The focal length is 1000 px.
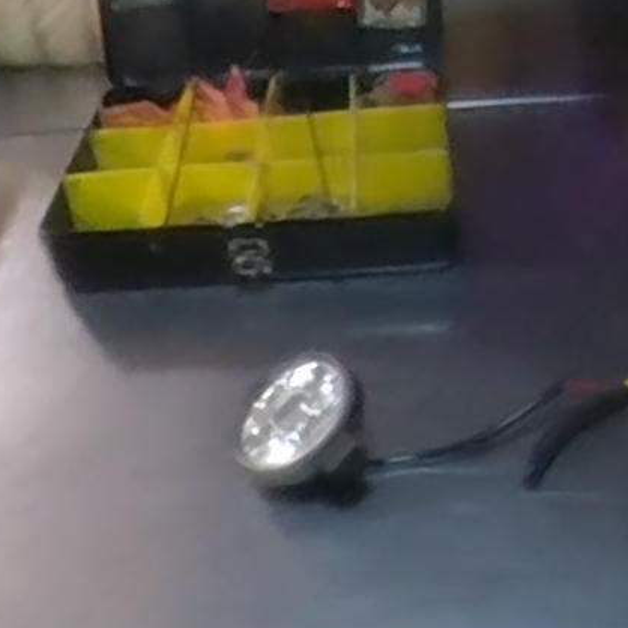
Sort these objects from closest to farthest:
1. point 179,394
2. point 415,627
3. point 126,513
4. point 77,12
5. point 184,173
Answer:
point 415,627 < point 126,513 < point 179,394 < point 184,173 < point 77,12

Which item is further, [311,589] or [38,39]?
[38,39]

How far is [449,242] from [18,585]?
36.3cm

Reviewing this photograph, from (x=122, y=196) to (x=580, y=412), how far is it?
15.27 inches

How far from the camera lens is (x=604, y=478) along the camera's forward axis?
0.55m

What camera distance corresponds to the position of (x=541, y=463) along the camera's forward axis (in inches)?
21.93

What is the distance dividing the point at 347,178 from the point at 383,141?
0.233ft

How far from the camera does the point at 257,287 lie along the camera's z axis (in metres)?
0.72

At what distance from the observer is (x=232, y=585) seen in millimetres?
543

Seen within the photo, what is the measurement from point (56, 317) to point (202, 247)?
114mm

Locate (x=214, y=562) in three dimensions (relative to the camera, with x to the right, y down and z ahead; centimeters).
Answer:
(-5.3, 13.4, 55.5)

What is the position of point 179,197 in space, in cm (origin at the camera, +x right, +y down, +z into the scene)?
(-10.3, -9.0, 78.1)

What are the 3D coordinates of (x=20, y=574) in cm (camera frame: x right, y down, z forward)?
(-15.8, 14.0, 56.4)

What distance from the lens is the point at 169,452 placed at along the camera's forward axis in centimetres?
62.1

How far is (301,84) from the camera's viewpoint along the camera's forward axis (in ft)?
2.88

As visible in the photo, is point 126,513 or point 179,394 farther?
point 179,394

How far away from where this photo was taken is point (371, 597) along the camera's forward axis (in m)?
0.52

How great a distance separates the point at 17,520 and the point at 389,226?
1.035 feet

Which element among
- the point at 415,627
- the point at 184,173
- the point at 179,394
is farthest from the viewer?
the point at 184,173

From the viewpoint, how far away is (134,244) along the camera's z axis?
27.89 inches

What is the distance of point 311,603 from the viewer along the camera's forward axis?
52.6 centimetres

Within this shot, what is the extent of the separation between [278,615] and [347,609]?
0.04 metres

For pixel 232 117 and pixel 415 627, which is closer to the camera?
pixel 415 627
